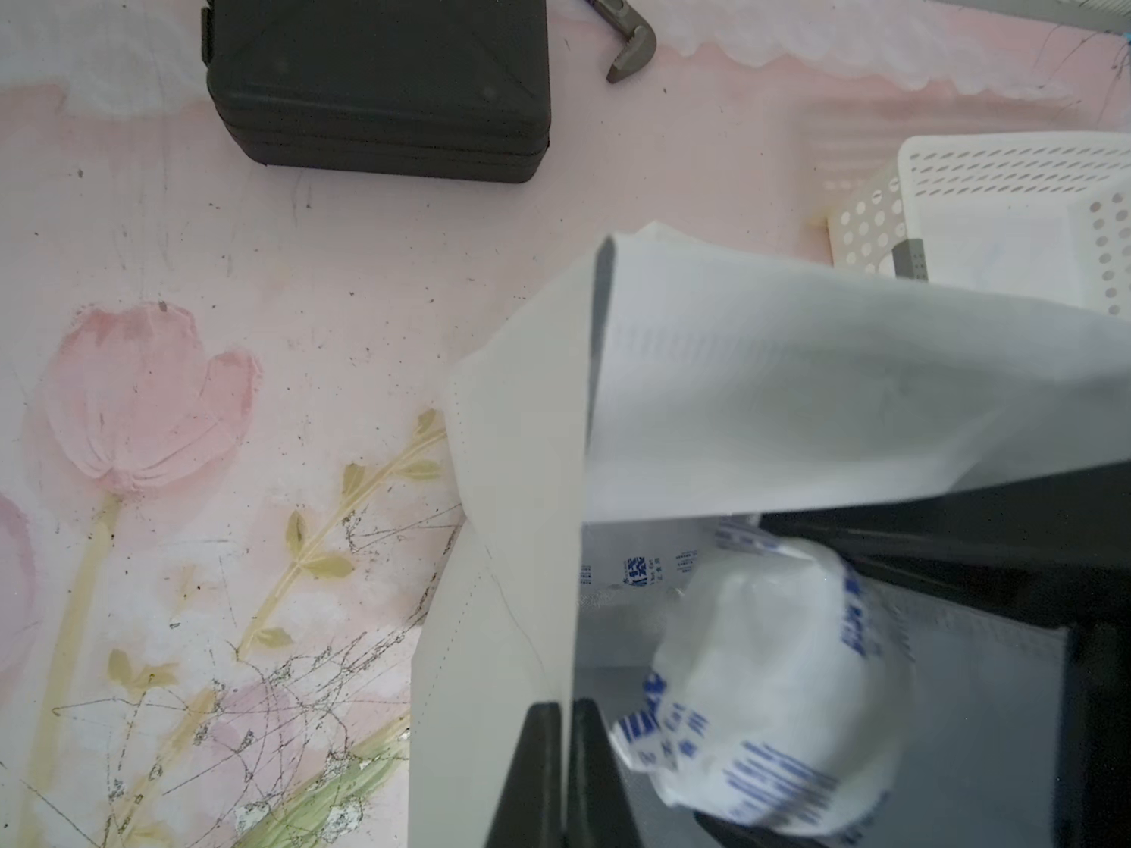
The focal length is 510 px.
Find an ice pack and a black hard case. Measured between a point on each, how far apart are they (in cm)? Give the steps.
Ice pack: at (772, 691), depth ≈ 10.8 cm
Black hard case: at (377, 85), depth ≈ 28.3 cm
Offset across the image ≈ 27.6 cm
Depth offset = 28.3 - 10.8 = 17.5 cm
Distance = sqrt(offset across the image^2 + depth offset^2) = sqrt(27.6^2 + 17.5^2) = 32.7 cm
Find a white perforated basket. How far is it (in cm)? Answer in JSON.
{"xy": [1022, 214], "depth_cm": 46.1}
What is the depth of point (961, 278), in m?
0.443
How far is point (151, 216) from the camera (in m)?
0.311
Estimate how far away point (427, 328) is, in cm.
34.3
